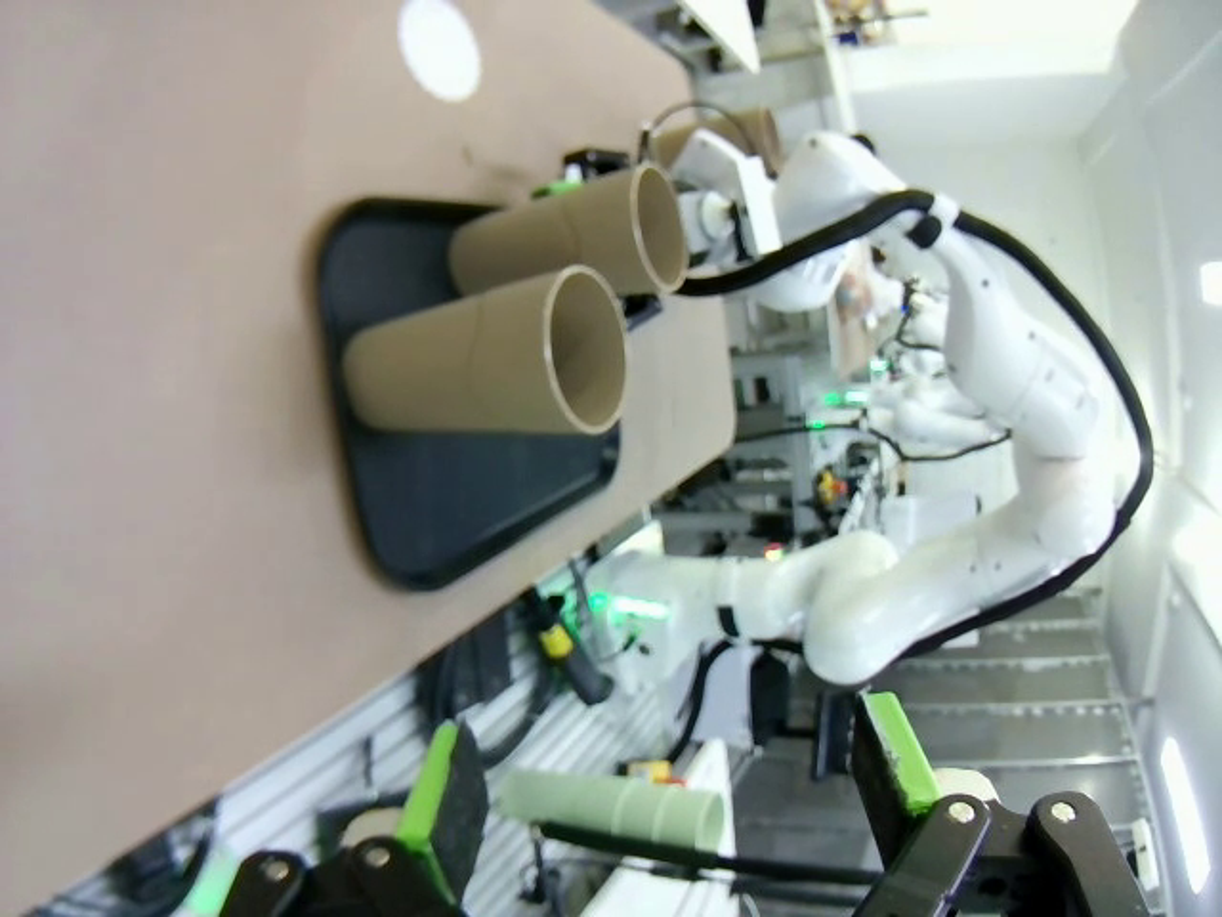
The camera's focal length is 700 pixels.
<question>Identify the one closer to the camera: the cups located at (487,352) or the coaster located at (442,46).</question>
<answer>Closer: the cups</answer>
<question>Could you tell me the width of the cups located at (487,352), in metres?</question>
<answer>Something like 0.074 metres.</answer>
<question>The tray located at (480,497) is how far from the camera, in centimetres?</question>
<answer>I'd say 52.1 centimetres.</answer>
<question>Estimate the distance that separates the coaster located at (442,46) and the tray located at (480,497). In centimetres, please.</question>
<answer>Close to 36.2 centimetres.</answer>
